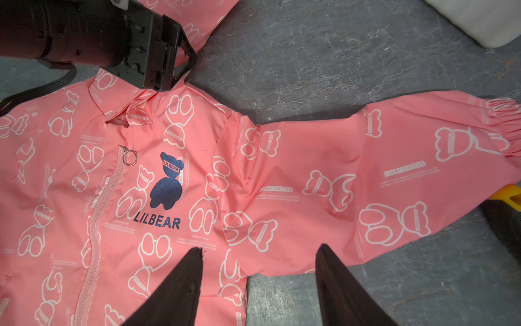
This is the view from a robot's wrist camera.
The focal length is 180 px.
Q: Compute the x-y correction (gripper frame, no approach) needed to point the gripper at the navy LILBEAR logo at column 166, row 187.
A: 4.6 in left, 1.9 in down
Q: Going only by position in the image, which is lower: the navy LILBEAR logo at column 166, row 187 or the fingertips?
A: the fingertips
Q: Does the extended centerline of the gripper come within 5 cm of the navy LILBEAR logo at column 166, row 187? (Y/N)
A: N
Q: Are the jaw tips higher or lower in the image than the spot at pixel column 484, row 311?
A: higher
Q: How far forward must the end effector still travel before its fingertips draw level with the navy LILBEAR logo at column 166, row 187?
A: 5.2 in
